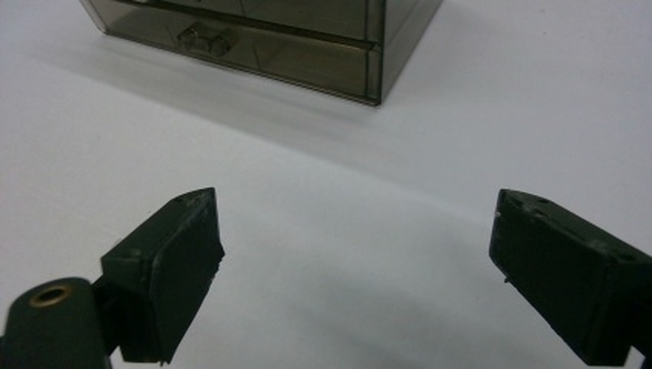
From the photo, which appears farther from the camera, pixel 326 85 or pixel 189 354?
pixel 326 85

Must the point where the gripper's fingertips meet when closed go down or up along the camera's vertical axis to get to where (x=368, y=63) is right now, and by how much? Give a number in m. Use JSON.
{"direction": "up", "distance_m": 0.067}

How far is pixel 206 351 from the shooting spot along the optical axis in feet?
0.404

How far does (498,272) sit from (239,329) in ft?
0.337

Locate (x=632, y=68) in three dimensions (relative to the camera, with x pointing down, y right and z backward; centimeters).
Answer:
(-6.6, 17.6, -19.1)

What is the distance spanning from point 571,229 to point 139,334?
87 mm

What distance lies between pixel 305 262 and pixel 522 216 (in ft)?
0.282

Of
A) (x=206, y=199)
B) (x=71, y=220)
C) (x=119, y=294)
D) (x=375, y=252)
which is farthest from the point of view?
(x=71, y=220)

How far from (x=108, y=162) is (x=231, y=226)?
0.089m

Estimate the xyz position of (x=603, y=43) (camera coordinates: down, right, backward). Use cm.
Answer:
(-8.7, 17.2, -20.6)

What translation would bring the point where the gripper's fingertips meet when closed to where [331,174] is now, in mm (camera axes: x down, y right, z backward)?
(-11, -6, -53)

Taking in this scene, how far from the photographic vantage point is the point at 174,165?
0.585 ft

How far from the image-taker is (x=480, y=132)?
17.2 centimetres

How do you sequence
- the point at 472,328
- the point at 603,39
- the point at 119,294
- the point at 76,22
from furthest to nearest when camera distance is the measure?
1. the point at 76,22
2. the point at 603,39
3. the point at 472,328
4. the point at 119,294

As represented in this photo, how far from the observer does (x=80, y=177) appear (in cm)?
17.9

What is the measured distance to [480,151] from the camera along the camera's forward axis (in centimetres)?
16.5

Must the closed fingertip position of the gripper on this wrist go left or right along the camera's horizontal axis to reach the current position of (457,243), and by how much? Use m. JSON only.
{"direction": "right", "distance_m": 0.046}

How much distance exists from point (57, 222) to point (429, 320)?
17.8 cm

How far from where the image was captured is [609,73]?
0.190 m

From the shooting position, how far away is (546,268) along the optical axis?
0.073 metres

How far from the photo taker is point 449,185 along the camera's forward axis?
0.156 m

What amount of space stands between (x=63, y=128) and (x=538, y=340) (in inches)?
10.49

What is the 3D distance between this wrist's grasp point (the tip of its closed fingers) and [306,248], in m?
0.041

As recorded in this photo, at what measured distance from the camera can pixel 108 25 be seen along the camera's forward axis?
0.828 feet

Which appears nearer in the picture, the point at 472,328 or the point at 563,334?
the point at 563,334

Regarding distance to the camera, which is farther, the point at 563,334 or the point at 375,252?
the point at 375,252

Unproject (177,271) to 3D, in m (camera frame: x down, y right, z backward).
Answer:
(0.018, -0.030, -0.068)
